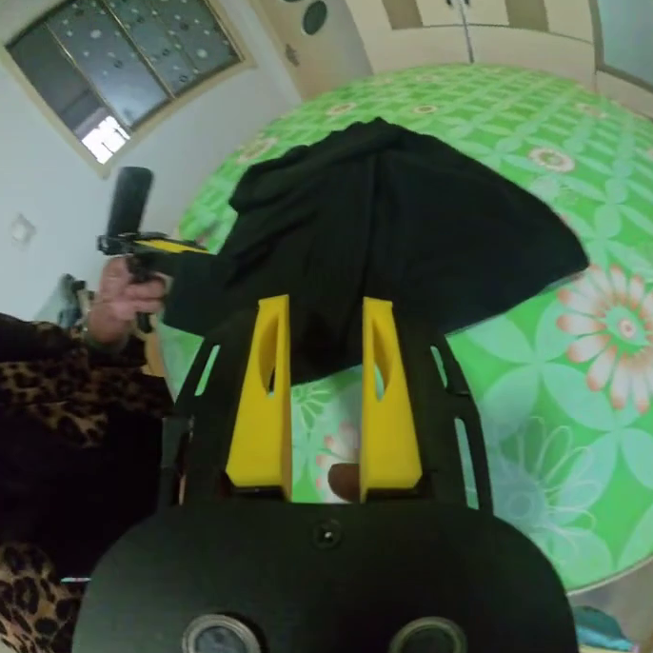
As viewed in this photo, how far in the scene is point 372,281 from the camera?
0.212 m

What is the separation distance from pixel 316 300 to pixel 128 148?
2209 millimetres

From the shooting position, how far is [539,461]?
0.404 feet

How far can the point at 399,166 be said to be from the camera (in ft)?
0.803

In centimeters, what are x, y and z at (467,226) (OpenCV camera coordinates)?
(11.8, -8.5, 19.6)

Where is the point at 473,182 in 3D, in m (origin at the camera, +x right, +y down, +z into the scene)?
(0.138, -0.137, 0.207)

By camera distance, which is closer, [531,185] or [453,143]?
[531,185]

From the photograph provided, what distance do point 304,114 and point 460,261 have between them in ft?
2.301

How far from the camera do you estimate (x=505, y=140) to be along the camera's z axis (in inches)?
10.79

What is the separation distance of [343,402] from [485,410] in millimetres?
104

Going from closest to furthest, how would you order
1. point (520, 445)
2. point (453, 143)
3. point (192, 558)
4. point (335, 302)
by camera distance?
point (192, 558), point (520, 445), point (335, 302), point (453, 143)

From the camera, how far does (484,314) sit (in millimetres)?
176

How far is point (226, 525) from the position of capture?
0.142 feet

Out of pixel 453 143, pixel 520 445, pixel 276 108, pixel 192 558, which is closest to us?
pixel 192 558

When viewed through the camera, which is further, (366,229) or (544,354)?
(366,229)

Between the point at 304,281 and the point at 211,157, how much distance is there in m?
2.227

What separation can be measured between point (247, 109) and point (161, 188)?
0.955 meters

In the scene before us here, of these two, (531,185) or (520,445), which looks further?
(531,185)

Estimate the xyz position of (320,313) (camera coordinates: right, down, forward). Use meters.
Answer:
(-0.005, -0.011, 0.222)

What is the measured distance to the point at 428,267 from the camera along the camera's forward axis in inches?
7.79

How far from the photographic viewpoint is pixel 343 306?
8.43 inches

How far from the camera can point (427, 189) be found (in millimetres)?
224

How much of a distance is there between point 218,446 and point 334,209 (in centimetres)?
25.4
